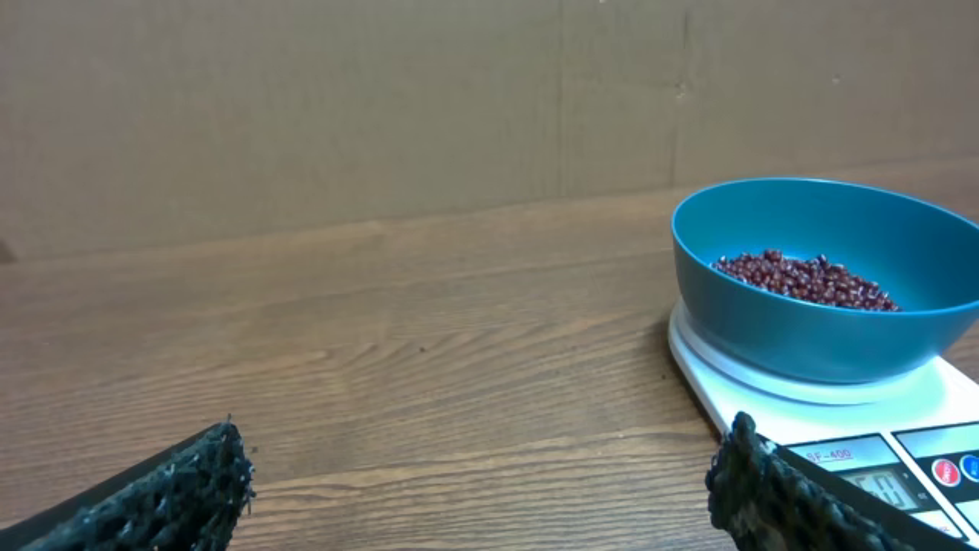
Lining my fingers up with the display takes a sideways move of 0.19 m to the right.
Lining my fingers up with the blue bowl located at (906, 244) takes a sideways move of 0.27 m to the right.
Lining my fingers up with the white scale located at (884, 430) takes a sideways move of 0.21 m to the right.
From the viewpoint of this photo, the display is 0.24 m away.
For the fingertips to be even with the blue bowl, the arm must advance 0.22 m.
